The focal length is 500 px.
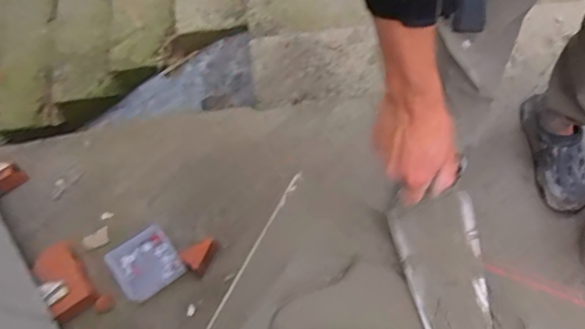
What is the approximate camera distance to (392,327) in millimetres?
582

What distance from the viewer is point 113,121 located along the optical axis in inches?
88.51

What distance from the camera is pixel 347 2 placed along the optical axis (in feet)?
5.24

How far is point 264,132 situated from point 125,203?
32.5 centimetres

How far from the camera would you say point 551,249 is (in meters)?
0.93

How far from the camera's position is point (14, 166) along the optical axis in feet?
3.80

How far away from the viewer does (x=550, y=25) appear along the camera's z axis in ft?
4.33

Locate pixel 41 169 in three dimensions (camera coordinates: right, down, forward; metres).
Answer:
(-0.529, 0.010, 1.167)

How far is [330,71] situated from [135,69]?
3.541 feet

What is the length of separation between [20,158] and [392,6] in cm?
101.4

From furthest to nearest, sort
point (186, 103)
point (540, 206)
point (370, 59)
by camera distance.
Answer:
1. point (186, 103)
2. point (370, 59)
3. point (540, 206)

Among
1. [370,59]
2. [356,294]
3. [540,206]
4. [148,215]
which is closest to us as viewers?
[356,294]

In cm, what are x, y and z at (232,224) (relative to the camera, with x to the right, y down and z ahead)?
(-12.1, 12.5, 107.0)

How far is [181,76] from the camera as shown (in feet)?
6.68

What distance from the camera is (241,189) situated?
109.1 cm

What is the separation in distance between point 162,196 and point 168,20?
4.315 feet

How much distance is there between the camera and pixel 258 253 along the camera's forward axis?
0.68 metres

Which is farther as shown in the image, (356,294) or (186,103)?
(186,103)

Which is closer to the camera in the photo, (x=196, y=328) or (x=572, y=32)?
(x=196, y=328)

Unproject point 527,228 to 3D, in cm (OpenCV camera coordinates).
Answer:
(48.4, 13.3, 96.3)

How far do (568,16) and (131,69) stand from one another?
5.363 ft

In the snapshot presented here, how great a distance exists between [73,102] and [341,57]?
1455 millimetres

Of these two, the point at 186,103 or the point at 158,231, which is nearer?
the point at 158,231
